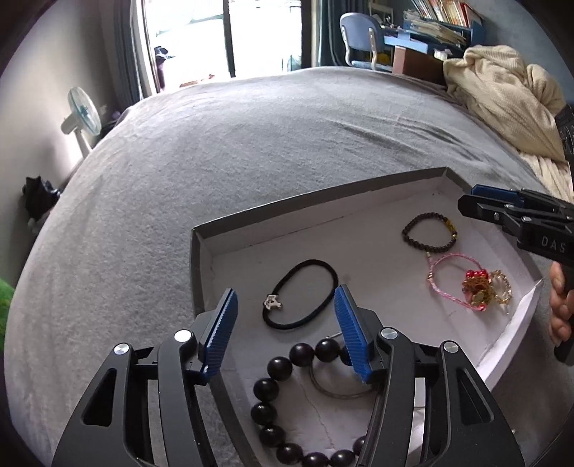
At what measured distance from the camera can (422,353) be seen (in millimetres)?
66

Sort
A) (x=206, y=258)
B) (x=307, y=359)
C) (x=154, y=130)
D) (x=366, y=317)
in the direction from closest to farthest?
(x=366, y=317), (x=307, y=359), (x=206, y=258), (x=154, y=130)

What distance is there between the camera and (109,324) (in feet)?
0.412

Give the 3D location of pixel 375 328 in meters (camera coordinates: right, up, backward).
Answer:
(0.036, -0.037, -0.079)

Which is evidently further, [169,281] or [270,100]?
[270,100]

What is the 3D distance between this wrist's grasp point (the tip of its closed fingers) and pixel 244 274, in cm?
4.5

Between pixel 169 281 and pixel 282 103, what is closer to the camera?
pixel 169 281

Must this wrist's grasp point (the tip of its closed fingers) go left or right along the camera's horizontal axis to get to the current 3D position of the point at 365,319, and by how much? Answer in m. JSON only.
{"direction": "right", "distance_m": 0.033}

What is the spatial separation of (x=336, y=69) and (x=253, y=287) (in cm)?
91.7

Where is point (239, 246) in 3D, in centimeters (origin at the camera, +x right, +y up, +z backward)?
(-3.8, -0.7, -17.4)

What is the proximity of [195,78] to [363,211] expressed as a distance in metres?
2.751

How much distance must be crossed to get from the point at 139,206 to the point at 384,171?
0.308 m

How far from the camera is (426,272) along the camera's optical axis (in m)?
0.162

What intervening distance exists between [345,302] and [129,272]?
18.0cm

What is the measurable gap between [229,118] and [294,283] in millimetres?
361

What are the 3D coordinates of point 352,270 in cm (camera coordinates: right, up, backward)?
(5.0, -2.6, -16.5)

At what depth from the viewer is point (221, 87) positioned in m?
0.572

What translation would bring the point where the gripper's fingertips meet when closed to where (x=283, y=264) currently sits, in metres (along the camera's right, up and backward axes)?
(-0.003, 0.014, -0.038)

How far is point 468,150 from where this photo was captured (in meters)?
0.340

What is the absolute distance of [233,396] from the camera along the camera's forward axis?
10.3 cm

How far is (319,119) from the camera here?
1.197 feet

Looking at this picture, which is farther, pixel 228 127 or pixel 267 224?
pixel 228 127

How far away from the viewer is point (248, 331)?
0.439 feet

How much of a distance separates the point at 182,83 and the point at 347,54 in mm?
1956

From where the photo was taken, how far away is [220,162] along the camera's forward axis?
0.266m

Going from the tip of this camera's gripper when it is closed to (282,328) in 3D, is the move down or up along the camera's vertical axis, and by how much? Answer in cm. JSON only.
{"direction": "down", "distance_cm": 2.4}

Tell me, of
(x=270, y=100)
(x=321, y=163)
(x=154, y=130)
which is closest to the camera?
(x=321, y=163)
